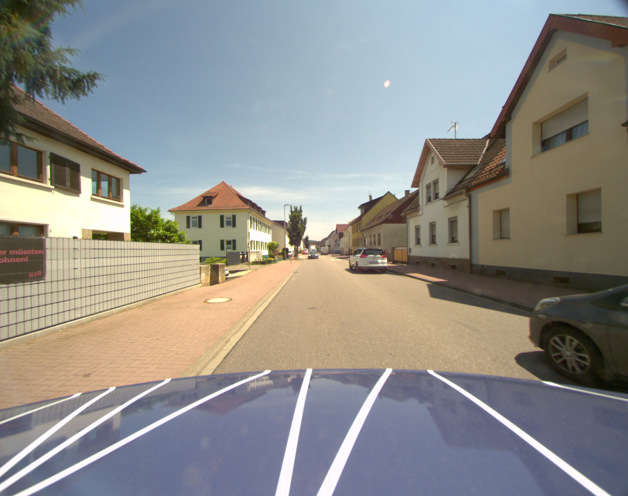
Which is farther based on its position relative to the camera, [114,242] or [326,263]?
[326,263]

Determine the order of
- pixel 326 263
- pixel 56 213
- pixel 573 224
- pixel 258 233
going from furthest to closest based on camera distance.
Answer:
1. pixel 258 233
2. pixel 326 263
3. pixel 56 213
4. pixel 573 224

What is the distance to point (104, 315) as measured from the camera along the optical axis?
207 inches

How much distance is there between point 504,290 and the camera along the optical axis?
27.9ft

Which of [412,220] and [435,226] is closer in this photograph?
[435,226]

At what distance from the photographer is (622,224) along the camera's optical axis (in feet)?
21.2

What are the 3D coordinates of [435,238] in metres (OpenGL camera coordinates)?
(8.69, 0.64, -17.11)

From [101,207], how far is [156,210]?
249 inches

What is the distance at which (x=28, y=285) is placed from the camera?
387 centimetres

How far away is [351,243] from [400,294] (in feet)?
161

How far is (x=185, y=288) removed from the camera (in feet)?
28.2

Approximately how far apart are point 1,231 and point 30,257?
21.4ft

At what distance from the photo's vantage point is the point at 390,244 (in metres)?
28.5

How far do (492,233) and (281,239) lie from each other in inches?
1873

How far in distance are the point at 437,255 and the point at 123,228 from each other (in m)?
18.7

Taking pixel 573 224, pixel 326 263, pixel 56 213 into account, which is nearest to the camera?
pixel 573 224

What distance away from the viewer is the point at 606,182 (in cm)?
681

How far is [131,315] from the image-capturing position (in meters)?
5.86

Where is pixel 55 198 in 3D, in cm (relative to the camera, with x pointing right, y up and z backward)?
(-990, 189, -886)

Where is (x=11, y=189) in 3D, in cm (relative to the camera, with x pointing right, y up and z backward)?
(-984, 188, -750)

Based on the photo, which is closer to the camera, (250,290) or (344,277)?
(250,290)

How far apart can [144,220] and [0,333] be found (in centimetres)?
1551

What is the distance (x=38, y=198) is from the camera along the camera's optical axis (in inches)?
327
